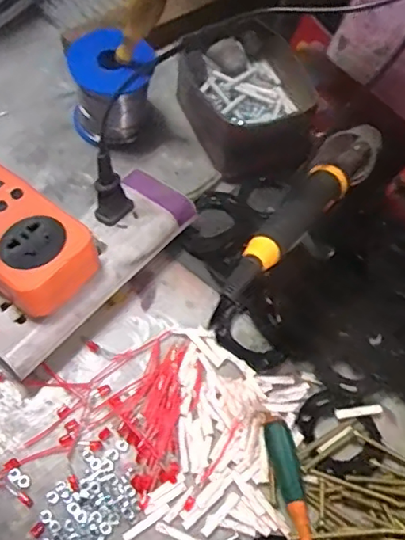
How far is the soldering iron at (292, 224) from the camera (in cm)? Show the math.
Edge pixels: (369, 124), (235, 301)
Real span parallel to the image plane ≈ 12.9 cm
Apparent span = √((369 - 235)² + (301 - 124)²) = 222 px
Focal length ≈ 550 px
Distance from the camera = focal length · real span / apparent span = 550 · 12.9 / 222 = 32.0 cm
